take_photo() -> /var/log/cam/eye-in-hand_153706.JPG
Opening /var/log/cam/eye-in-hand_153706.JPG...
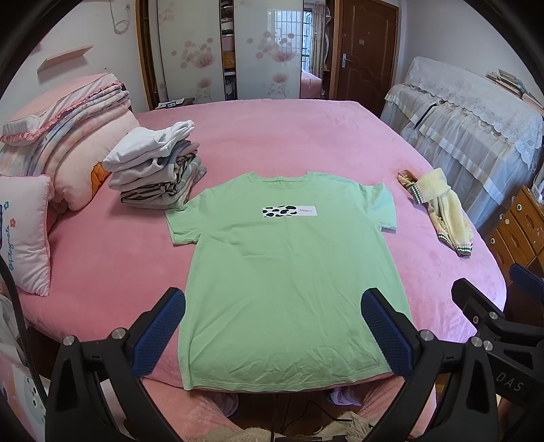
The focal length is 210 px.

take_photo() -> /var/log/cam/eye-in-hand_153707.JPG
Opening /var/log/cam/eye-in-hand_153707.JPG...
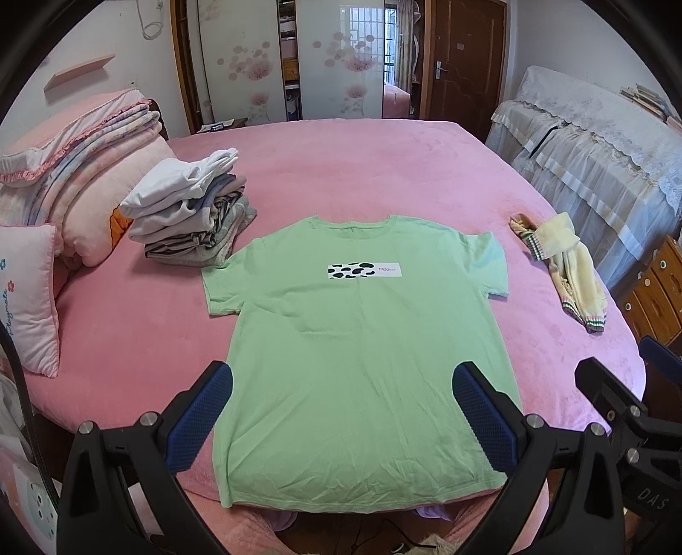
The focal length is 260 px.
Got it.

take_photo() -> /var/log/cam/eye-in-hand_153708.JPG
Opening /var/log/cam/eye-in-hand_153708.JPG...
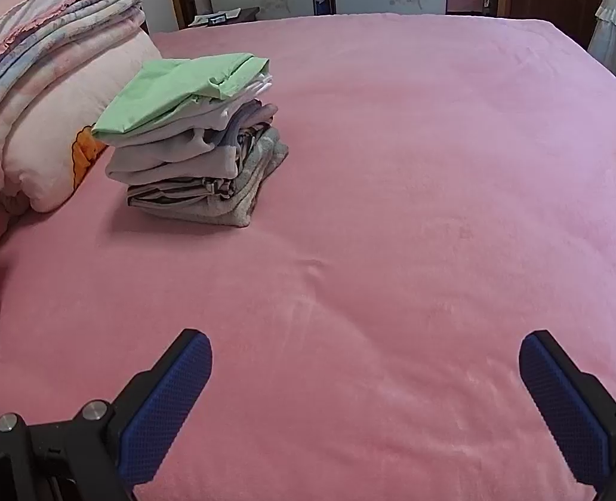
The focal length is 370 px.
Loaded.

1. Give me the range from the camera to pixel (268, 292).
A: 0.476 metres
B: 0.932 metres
A
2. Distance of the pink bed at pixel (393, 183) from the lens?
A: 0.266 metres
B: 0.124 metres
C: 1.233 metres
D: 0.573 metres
D
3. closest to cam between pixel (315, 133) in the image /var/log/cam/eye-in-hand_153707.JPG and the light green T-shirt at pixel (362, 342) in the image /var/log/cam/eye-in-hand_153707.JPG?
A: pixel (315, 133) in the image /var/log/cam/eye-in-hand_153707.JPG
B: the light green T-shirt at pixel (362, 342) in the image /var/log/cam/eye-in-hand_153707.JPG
B
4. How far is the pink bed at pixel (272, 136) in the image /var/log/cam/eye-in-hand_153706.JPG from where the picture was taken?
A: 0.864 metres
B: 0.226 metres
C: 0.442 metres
A
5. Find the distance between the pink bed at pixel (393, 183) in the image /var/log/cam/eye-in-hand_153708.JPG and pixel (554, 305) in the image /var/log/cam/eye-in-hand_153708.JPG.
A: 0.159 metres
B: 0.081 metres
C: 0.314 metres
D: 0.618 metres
C
